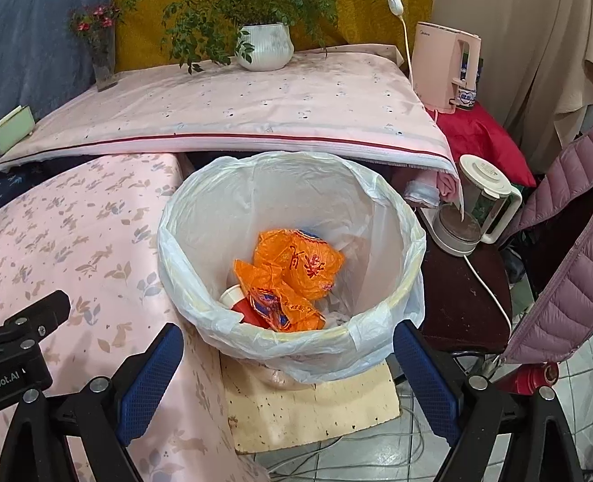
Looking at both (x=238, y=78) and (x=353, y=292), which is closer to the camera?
(x=353, y=292)

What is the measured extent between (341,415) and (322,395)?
44mm

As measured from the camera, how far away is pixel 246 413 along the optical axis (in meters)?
0.354

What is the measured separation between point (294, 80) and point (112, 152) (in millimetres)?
422

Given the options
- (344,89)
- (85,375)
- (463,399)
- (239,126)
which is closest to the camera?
(463,399)

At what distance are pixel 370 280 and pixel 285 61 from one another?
2.105 feet

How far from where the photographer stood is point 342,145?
1.148ft

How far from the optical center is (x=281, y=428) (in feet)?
1.116

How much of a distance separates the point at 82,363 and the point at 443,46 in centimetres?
86.2

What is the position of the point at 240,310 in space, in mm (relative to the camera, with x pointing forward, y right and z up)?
(327, -68, -85)

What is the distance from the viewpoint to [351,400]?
371 mm

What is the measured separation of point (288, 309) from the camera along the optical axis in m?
0.354

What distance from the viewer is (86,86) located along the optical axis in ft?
2.921

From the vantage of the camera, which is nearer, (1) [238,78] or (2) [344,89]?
(2) [344,89]

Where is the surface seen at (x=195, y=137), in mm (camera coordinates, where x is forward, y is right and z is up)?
(382, -152, 158)

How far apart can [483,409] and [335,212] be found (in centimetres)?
33.3

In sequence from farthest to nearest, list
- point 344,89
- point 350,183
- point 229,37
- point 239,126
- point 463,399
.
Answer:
point 229,37
point 344,89
point 239,126
point 350,183
point 463,399

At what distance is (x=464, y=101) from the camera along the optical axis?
63.8 cm

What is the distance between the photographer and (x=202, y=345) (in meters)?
0.260

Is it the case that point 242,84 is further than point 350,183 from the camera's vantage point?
Yes

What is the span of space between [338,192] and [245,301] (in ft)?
0.598

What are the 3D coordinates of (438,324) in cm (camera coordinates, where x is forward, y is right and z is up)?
(48.4, 28.2, -16.2)

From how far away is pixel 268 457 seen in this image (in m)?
0.662
